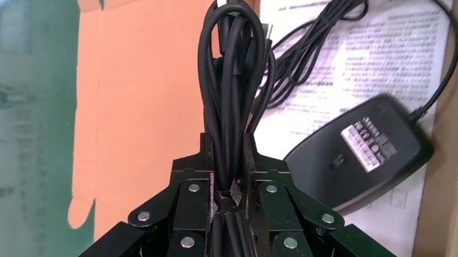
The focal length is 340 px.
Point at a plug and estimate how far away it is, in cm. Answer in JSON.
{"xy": [370, 148], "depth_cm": 20.6}
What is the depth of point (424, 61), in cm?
20.4
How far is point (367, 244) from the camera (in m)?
0.096
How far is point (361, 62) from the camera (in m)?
0.230
